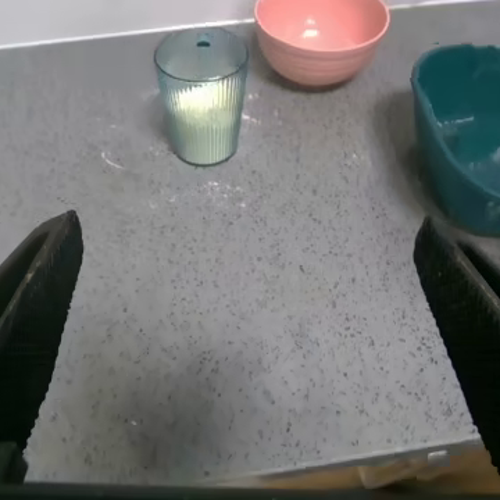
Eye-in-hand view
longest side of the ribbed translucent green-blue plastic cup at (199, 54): 125mm
